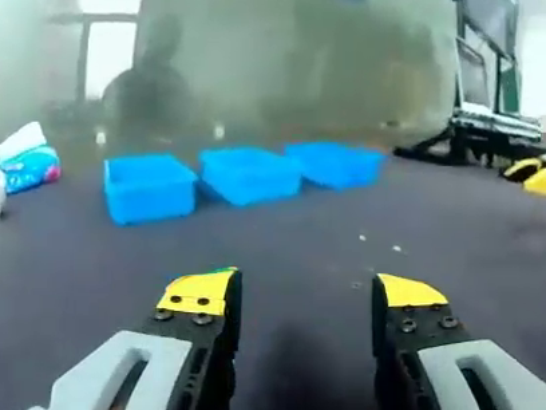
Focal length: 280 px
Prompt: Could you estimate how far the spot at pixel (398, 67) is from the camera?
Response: 885 millimeters

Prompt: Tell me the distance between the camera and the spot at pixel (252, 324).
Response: 185 millimeters

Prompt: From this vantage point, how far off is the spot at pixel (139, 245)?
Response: 278 millimeters

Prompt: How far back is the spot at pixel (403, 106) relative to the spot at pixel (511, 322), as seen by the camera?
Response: 820 millimeters

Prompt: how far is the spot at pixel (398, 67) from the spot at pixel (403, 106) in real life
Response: 157 millimeters

